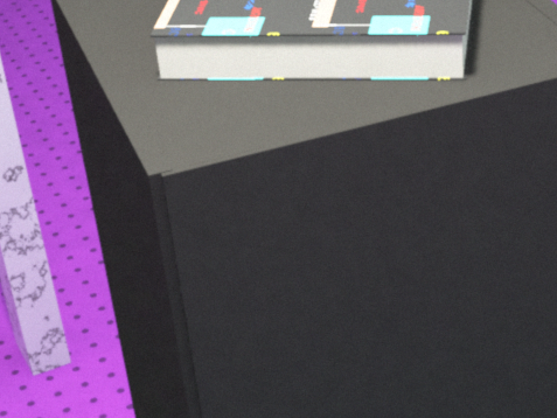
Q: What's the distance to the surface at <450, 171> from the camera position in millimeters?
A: Its depth is about 810 millimetres.
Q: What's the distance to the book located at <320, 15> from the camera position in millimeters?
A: Its depth is about 830 millimetres.
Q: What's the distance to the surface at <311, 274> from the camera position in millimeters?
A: Its depth is about 815 millimetres.
